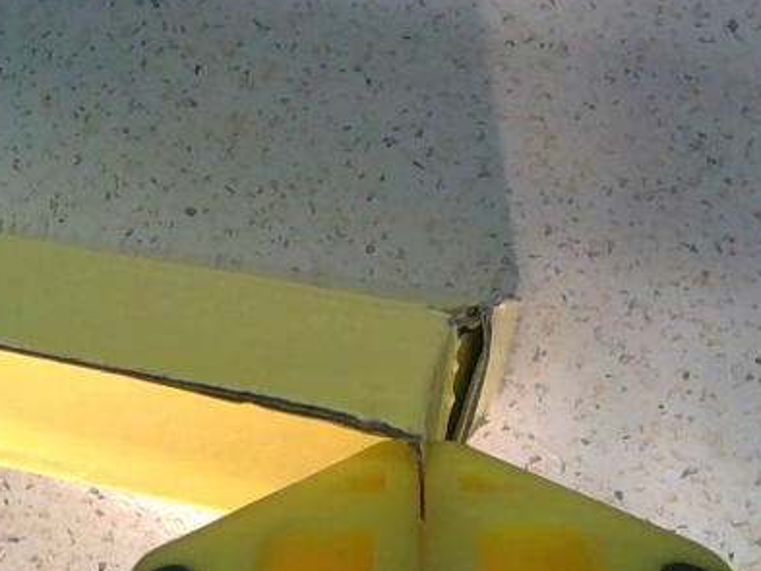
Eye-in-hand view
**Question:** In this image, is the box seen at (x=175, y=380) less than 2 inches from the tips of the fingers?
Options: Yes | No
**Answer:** Yes

